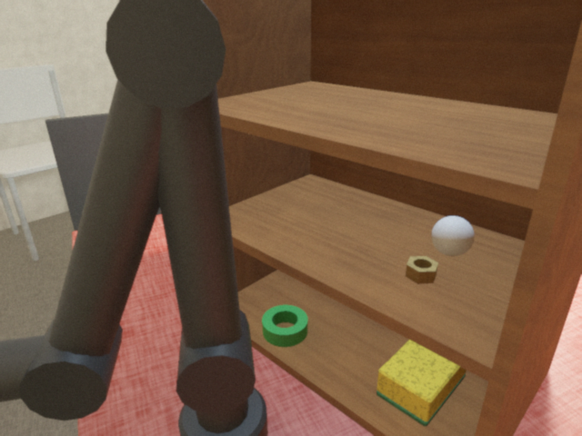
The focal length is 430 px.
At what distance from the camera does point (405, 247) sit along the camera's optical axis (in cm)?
44.9

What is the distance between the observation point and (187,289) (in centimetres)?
31.5

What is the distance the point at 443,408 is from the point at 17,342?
0.391m

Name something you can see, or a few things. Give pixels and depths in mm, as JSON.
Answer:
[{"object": "nut", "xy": [421, 273], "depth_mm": 385}, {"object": "sponge", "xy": [418, 381], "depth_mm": 415}, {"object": "ball", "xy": [453, 236], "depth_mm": 409}]

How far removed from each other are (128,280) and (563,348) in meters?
0.501

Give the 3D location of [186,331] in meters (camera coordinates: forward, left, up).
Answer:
(0.338, 0.082, -0.089)

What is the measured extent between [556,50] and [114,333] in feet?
1.471

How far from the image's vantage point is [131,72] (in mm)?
234

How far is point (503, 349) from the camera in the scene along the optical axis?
11.29 inches

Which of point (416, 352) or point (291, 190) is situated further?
point (291, 190)

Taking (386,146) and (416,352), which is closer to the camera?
(386,146)

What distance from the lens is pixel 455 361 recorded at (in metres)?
0.319

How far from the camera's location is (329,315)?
0.560 m

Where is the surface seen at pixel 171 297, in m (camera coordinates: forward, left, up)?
(0.620, 0.172, -0.114)

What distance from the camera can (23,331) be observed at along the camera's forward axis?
5.425 ft

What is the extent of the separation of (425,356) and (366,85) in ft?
1.050

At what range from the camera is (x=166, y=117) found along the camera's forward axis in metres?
0.258

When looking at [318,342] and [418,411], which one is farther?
[318,342]
